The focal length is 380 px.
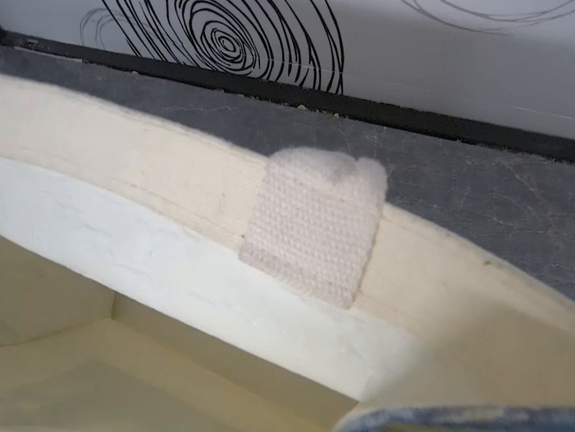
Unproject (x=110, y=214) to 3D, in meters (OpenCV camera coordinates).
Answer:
(-0.059, 0.001, 0.141)

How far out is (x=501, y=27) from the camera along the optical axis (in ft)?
0.997

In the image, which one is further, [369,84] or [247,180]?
[369,84]

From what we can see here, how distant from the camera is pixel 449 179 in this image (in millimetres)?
359

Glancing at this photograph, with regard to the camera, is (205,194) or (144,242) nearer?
(205,194)

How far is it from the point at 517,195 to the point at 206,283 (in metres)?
0.316

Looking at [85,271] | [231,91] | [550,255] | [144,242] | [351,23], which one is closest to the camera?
[144,242]

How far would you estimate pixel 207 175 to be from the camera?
0.116m

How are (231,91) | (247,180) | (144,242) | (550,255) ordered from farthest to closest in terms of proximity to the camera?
(231,91), (550,255), (144,242), (247,180)

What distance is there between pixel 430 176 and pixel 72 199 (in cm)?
30.9

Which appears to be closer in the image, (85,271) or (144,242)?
(144,242)

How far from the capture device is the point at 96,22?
0.570 meters

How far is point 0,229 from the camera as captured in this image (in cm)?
18.5

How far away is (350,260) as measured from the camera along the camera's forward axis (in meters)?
0.096

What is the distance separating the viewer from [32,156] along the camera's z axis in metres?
0.143

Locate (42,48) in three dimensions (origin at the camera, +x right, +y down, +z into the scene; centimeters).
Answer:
(-35.2, -22.4, 64.1)

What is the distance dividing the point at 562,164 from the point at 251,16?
0.340 meters

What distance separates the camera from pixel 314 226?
100 millimetres

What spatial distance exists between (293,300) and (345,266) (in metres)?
0.022

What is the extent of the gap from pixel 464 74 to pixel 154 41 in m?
0.392

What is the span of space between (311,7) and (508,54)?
185 millimetres

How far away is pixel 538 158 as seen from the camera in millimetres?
341

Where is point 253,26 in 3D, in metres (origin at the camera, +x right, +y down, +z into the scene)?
(-0.032, -0.188, 0.443)
